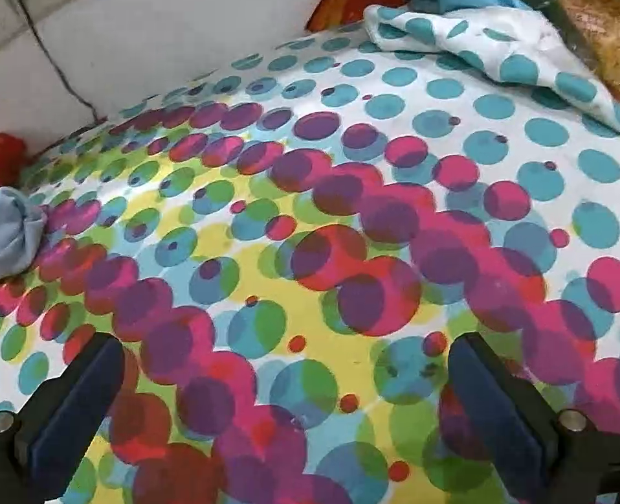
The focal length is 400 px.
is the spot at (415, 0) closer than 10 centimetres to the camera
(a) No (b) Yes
(a) No

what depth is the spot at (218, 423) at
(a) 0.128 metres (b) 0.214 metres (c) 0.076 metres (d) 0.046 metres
(a) 0.128 metres

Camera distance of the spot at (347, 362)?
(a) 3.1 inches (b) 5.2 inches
(b) 5.2 inches

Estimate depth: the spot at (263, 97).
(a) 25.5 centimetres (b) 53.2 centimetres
(a) 25.5 centimetres

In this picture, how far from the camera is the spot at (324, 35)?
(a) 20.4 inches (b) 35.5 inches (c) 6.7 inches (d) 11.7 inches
(d) 11.7 inches

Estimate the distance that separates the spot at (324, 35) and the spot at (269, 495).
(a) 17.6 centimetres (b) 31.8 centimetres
(b) 31.8 centimetres

